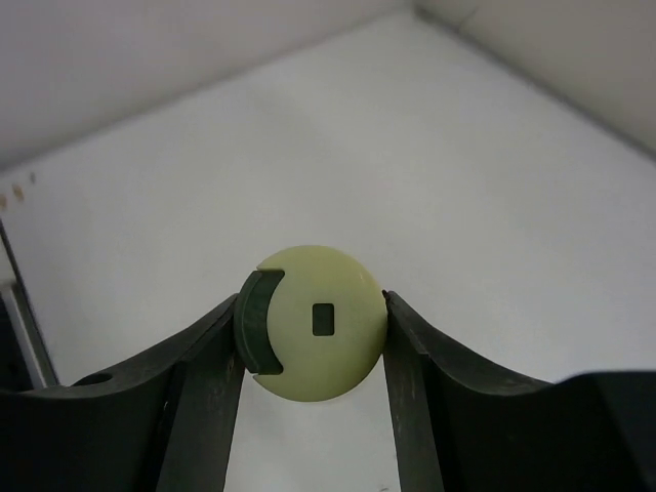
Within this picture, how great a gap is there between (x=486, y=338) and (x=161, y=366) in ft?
1.157

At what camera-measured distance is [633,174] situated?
1.606 feet

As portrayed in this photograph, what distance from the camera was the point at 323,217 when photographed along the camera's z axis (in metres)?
0.456

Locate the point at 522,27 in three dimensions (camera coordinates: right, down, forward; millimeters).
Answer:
(282, -326, 588)

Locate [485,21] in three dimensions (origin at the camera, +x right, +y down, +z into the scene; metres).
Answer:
(0.245, -0.360, 0.633)

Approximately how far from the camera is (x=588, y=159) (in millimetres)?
504

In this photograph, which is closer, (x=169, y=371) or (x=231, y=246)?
(x=169, y=371)

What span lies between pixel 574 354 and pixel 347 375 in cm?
34.0

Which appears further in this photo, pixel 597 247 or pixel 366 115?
pixel 366 115

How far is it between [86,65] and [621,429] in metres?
0.612

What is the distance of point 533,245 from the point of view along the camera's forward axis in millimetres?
434

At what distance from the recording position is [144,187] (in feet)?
1.583

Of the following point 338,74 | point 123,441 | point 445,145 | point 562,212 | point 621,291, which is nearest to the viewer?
point 123,441

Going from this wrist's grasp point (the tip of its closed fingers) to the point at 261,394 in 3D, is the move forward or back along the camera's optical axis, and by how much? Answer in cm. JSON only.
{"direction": "forward", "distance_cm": 20.4}

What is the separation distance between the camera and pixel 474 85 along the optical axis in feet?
1.917

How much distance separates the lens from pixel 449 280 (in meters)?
0.412

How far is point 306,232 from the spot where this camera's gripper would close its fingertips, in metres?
0.300

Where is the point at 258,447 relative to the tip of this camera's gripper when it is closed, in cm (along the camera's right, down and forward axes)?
(-5.3, 14.4, 18.2)

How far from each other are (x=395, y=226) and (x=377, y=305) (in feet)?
1.098

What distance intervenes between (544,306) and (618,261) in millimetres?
107

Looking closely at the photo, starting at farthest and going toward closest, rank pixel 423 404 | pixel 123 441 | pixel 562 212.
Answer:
pixel 562 212, pixel 423 404, pixel 123 441

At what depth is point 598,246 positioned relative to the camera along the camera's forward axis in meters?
0.433

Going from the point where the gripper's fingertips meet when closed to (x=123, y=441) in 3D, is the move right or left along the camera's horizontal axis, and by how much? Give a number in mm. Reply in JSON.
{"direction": "left", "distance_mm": 26}

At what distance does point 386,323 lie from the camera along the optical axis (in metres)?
0.124

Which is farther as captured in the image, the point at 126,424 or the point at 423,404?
the point at 423,404

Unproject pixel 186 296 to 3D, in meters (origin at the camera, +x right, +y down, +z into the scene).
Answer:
(-0.144, 0.048, 0.404)

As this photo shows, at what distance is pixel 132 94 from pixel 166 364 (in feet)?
1.880
